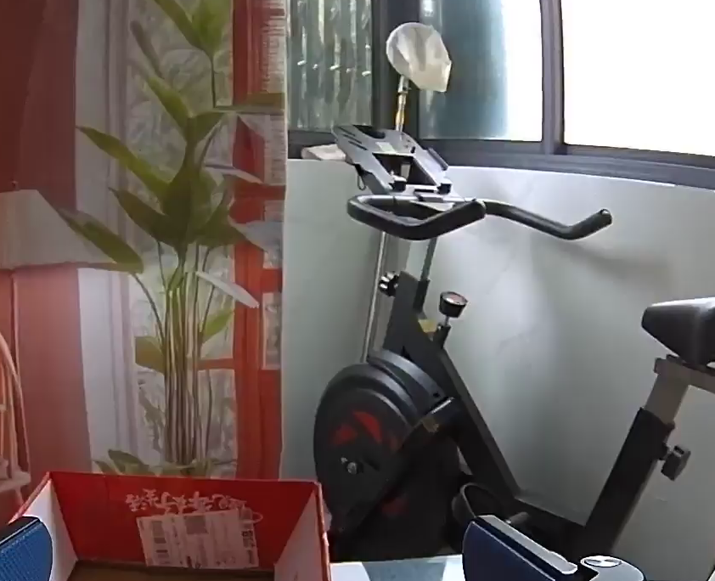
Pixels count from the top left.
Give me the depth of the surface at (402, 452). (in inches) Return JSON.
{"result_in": 50.3}
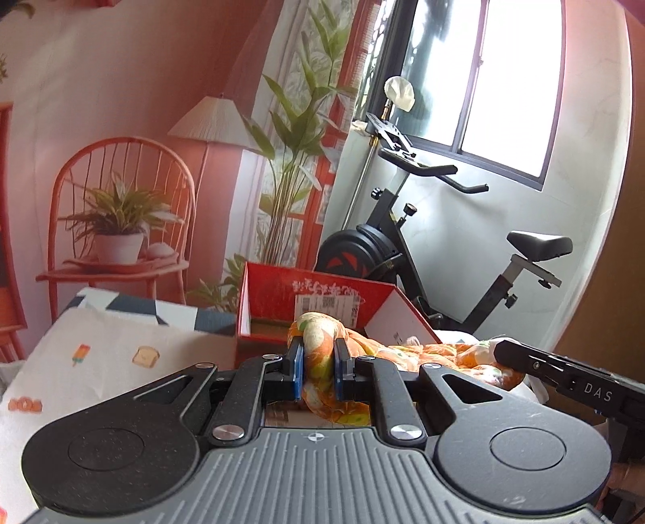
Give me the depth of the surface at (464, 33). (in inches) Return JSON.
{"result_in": 45.8}
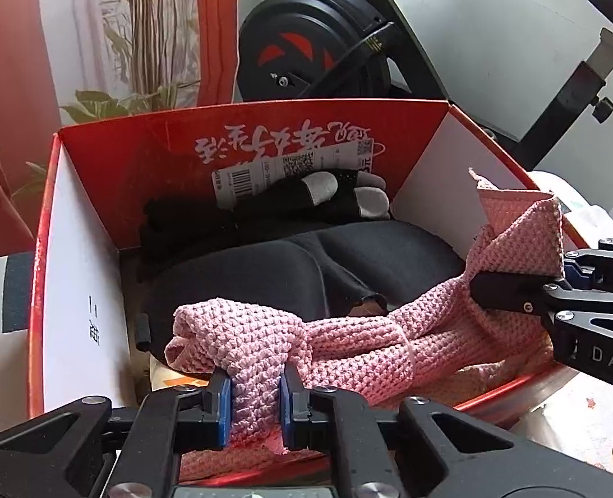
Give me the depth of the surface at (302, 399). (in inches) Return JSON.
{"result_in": 4.2}
